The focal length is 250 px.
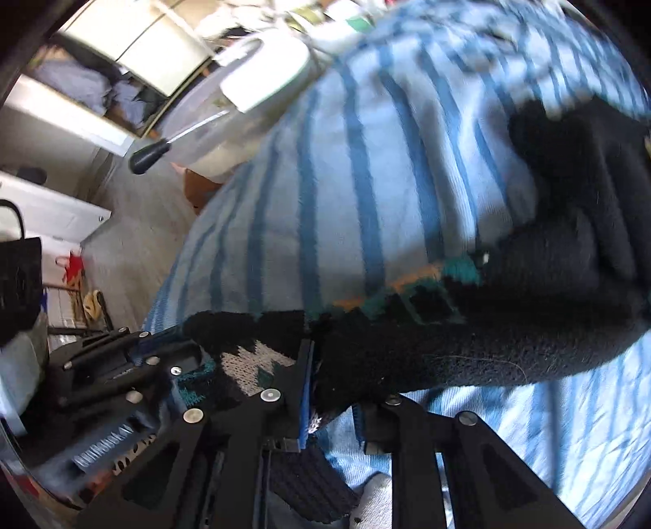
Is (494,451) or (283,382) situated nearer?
(494,451)

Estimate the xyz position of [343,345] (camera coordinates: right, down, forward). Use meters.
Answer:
(0.006, 0.028, 0.100)

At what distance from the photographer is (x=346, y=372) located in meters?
0.09

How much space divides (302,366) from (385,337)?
3.5cm

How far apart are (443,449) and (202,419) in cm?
7.1

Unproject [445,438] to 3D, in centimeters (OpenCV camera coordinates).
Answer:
(3.4, 4.6, 5.6)

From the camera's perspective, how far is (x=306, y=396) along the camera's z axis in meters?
0.08

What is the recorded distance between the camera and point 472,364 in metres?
0.09

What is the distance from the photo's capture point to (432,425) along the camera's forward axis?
0.204 ft

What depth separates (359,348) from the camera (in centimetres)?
9.7

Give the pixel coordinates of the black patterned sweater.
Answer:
(467,333)

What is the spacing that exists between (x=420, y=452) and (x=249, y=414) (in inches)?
1.90

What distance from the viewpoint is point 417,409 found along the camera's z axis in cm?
6.6

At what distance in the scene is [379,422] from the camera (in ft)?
0.22

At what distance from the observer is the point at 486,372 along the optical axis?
0.286 ft

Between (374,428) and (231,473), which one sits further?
(374,428)

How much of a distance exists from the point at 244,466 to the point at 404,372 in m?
0.07
